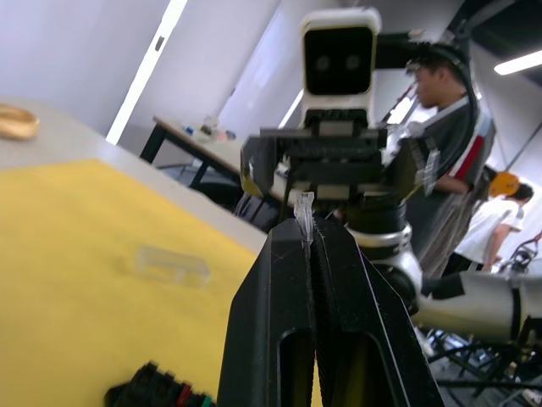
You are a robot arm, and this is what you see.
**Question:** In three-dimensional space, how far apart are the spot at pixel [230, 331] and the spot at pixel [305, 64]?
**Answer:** About 17.5 cm.

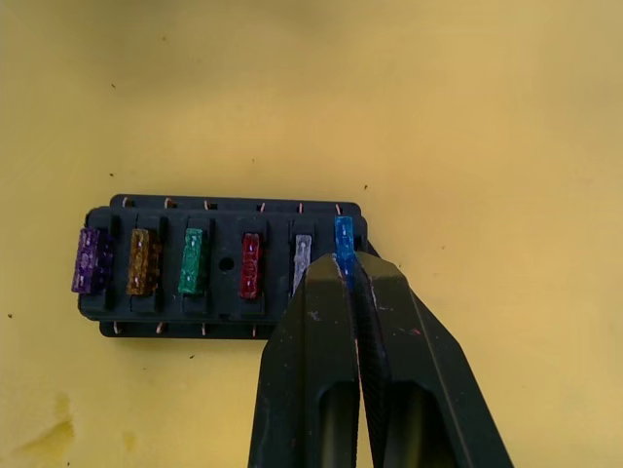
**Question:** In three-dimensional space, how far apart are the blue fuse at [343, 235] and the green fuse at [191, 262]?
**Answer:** About 4.8 cm.

